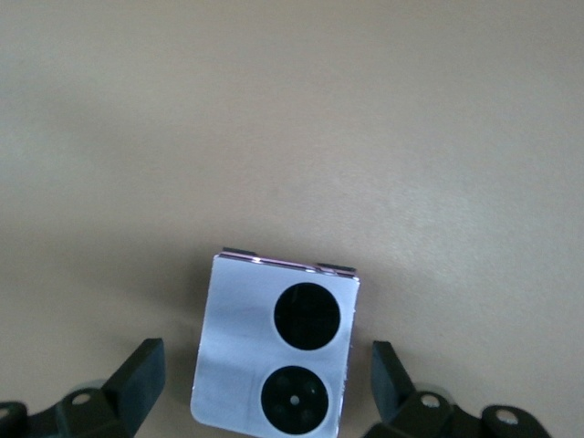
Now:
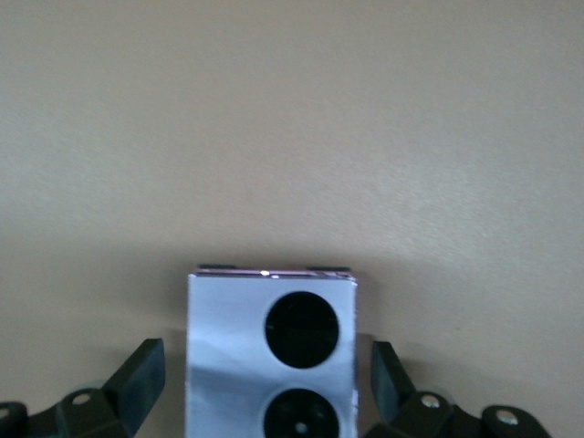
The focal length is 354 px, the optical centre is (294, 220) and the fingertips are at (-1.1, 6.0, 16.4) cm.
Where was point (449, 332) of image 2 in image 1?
[433, 337]
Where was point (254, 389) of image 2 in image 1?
[258, 362]
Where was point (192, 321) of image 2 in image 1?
[210, 296]
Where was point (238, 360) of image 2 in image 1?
[248, 335]
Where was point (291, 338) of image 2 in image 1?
[296, 324]
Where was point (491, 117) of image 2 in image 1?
[497, 156]
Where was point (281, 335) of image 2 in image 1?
[287, 323]
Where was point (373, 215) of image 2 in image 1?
[382, 226]
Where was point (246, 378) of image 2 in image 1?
[253, 352]
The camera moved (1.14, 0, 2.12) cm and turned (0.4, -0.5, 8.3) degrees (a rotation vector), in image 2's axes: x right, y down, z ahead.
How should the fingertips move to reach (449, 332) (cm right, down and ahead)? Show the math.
In image 1: (433, 337)
Lens distortion: small
Without the rotation = (433, 337) rotated by (-0.4, 0.5, -8.3) degrees = (453, 319)
Shift in y = 319 − 332 = -13 px
Pixels from centre = 319 − 220 = 99 px
Depth = (focal length × move down − pixels from centre × move ahead) / shift = (354 × 0 − 99 × 2.12) / (-13) = (0 − 209.88) / (-13) = -209.88 / (-13) = 16.1 cm
Right of the camera = (x − centre x) × depth / focal length = (449 − 294) × 16.1 / 354 = 7.0 cm
Down from the camera = (y − centre y) × depth / focal length = (332 − 220) × 16.1 / 354 = 5.1 cm
Offset = (right, down, depth) − fingertips = (7.0, 5.1, 16.1) − (-1.1, 6.0, 16.4) = (8.1, -0.9, -0.3) cm
Between the fingers? no
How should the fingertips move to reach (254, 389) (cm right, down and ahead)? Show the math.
In image 1: (258, 362)
Lens distortion: small
Without the rotation = (258, 362) rotated by (-0.4, 0.5, -8.3) degrees = (282, 368)
Shift in x = 282 − 254 = 28 px
Pixels from centre = 282 − 294 = -12 px
Depth = (focal length × move right − pixels from centre × move ahead) / shift = (354 × 1.14 − (-12) × 2.12) / 28 = (403.56 − (-25.44)) / 28 = 429 / 28 = 15.3 cm
Right of the camera = (x − centre x) × depth / focal length = (254 − 294) × 15.3 / 354 = -1.7 cm
Down from the camera = (y − centre y) × depth / focal length = (389 − 220) × 15.3 / 354 = 7.3 cm
Offset = (right, down, depth) − fingertips = (-1.7, 7.3, 15.3) − (-1.1, 6.0, 16.4) = (-0.6, 1.3, -1.1) cm
Between the fingers? maybe
